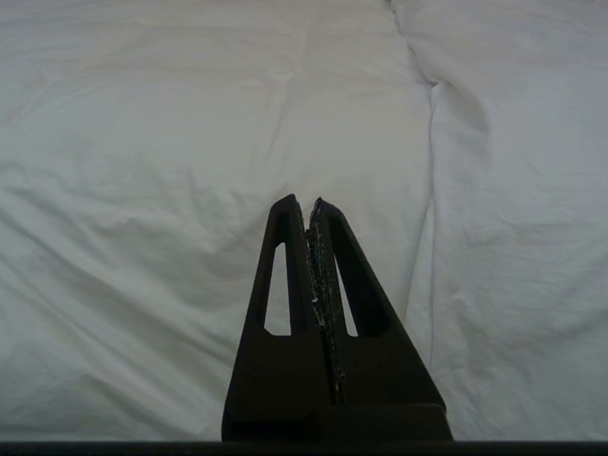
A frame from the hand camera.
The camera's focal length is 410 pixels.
pixel (563, 355) or pixel (348, 109) farther away = pixel (348, 109)
pixel (579, 303) / pixel (563, 355) distance (millimeters) = 48
pixel (347, 21) depth value (millimeters) = 882
